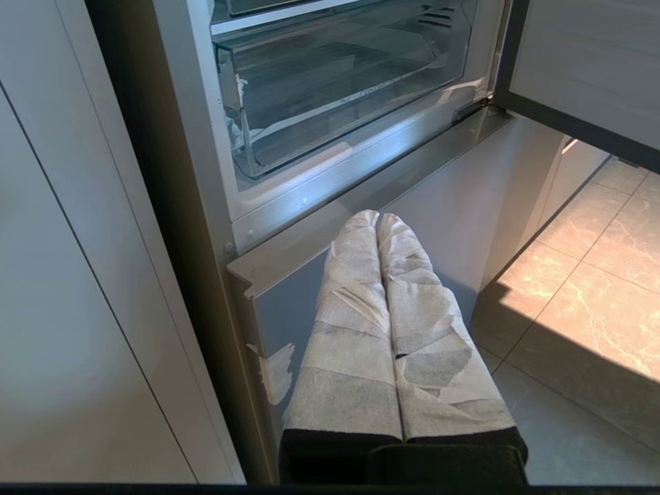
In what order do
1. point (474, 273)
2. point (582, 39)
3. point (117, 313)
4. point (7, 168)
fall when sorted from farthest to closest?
point (474, 273), point (582, 39), point (117, 313), point (7, 168)

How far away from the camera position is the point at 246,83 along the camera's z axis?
447 mm

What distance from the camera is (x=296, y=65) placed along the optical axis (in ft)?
1.633

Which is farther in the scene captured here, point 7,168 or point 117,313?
point 117,313

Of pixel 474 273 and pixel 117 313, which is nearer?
pixel 117 313

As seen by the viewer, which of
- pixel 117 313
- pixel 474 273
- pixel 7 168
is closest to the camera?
pixel 7 168

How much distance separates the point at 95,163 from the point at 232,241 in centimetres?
16.0

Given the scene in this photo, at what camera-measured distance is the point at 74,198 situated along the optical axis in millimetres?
337

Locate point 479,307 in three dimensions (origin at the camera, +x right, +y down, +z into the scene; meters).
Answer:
(0.505, 0.202, 1.507)

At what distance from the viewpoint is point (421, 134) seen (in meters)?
0.678

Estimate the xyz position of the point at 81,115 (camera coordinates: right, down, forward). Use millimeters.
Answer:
(-174, -93, 317)

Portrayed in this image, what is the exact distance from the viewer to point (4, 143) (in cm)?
28.6

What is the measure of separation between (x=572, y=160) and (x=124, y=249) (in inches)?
64.75

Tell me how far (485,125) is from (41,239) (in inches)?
25.85

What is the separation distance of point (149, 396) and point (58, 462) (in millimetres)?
100

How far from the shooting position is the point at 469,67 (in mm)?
742

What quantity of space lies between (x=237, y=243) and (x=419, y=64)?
428 millimetres

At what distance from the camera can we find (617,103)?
637 millimetres

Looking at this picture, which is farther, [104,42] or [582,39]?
[582,39]

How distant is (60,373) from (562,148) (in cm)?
147.9

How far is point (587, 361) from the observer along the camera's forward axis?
1.349 metres

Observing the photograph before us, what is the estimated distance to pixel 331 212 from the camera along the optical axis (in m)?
0.537

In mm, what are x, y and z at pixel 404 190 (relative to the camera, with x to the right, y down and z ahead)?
(97, -75, 584)
